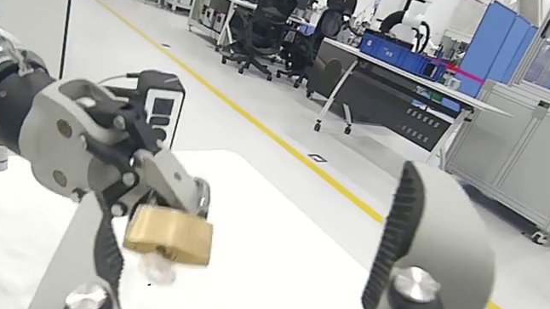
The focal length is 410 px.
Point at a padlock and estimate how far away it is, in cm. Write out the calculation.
Location: (169, 237)
Opposite edges: (164, 258), (177, 209)
Span in pixels = √((177 − 164)² + (258 − 209)²) = 51 px
Physical span ≈ 2.7 cm
Distance from the camera = focal length × physical span / span in pixels = 410 × 2.7 / 51 = 21.7 cm
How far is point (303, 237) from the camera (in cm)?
58.5
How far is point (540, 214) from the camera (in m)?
2.819
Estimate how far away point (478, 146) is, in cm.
312.0
